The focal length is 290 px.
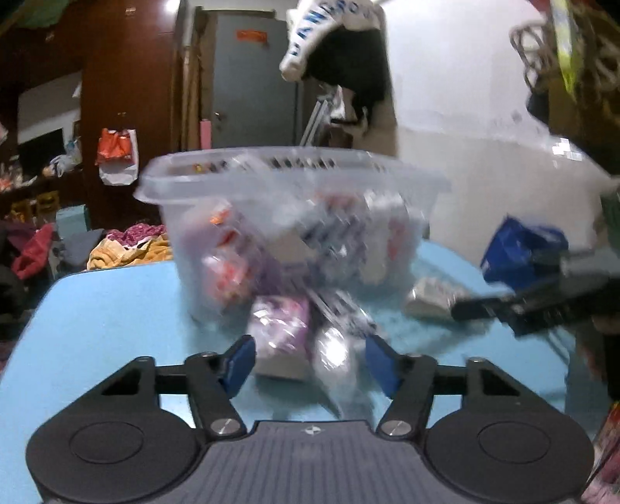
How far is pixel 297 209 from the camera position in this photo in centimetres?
20.0

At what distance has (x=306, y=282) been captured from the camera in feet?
0.803

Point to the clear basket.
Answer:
[295, 217]

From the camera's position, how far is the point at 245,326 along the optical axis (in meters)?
0.238

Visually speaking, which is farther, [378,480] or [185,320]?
[185,320]

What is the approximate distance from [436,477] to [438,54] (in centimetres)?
118.3

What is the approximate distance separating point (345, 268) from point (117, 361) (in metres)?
0.213

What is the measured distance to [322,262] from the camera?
0.240 m

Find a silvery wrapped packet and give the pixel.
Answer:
(335, 353)

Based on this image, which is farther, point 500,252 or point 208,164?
point 500,252

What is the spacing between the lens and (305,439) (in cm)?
5.8

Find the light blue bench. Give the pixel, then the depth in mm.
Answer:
(116, 310), 239 mm

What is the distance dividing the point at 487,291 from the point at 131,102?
2.376m

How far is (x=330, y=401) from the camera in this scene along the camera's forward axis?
17.8 centimetres

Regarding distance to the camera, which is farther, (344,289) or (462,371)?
(344,289)

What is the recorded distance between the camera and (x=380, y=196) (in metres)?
0.226

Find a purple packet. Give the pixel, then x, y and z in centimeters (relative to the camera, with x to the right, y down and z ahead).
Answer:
(281, 326), at (-1.8, 3.2, 18.0)

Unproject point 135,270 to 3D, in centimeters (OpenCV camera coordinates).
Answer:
(-21.3, -0.6, 30.6)

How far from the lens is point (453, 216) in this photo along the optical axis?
2.899 feet

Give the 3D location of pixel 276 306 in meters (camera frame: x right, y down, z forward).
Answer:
(-0.023, 0.022, 0.198)

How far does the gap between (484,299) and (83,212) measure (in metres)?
2.467
